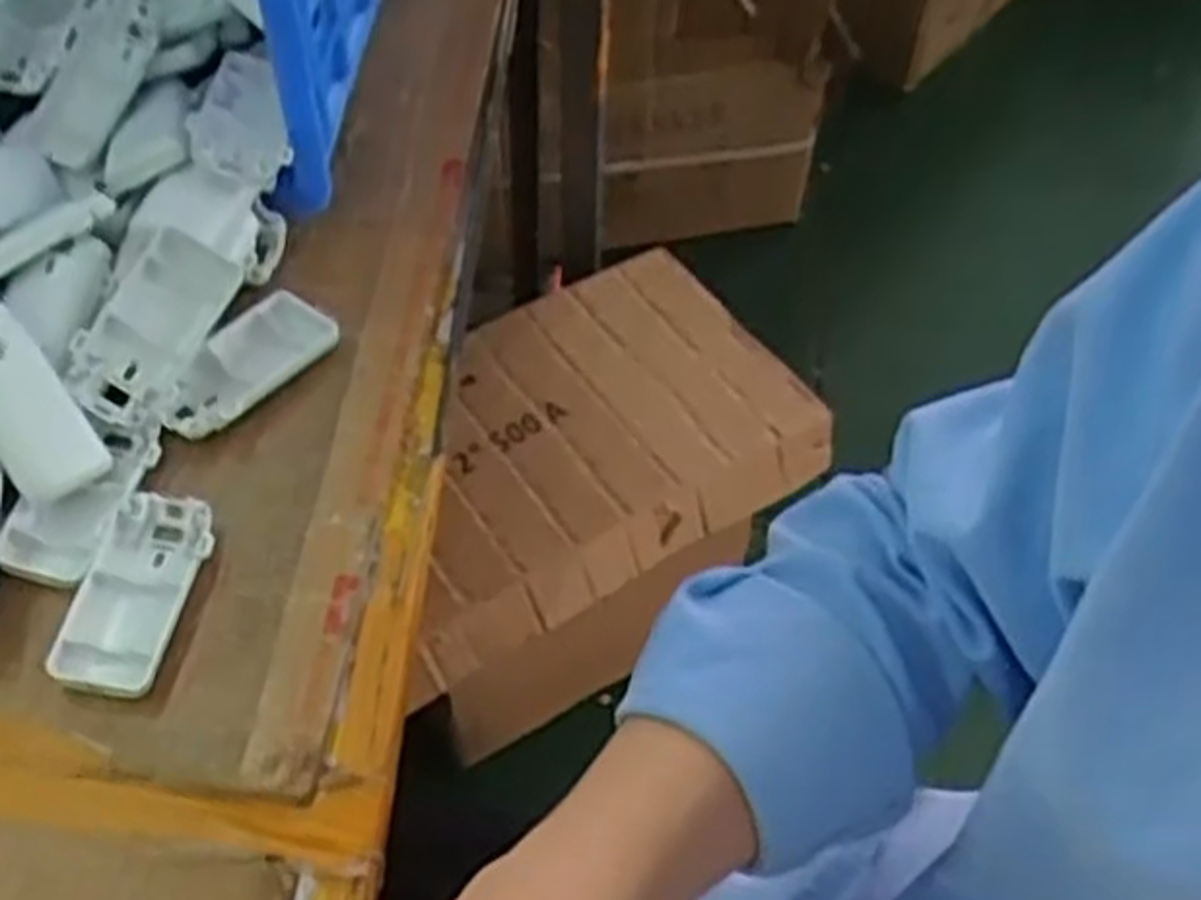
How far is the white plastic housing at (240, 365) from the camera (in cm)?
62.4
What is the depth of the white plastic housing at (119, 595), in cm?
55.6
